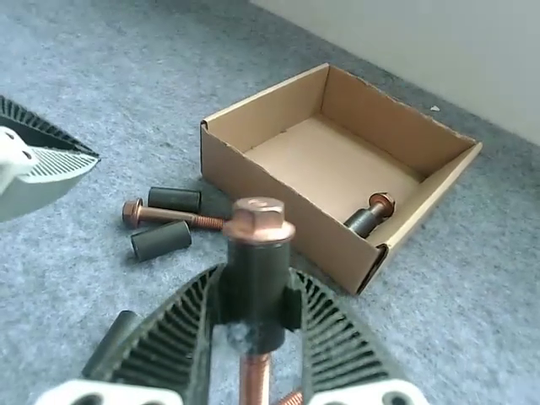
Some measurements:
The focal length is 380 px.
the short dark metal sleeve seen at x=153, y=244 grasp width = 1.7 centimetres
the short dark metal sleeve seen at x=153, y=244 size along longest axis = 3.5 centimetres
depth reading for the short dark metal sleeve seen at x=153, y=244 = 23.4 centimetres
